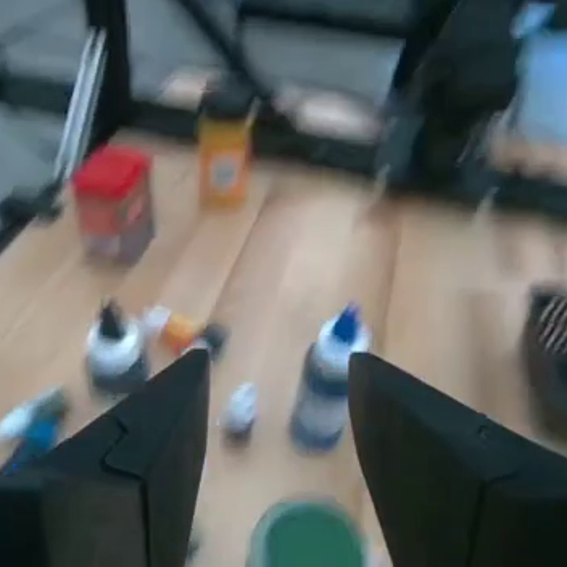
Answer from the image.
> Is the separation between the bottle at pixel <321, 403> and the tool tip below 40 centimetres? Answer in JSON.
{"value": true}
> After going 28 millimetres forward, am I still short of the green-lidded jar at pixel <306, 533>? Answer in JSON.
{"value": true}
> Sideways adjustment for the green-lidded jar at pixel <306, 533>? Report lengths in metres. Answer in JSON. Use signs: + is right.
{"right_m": 0.014}
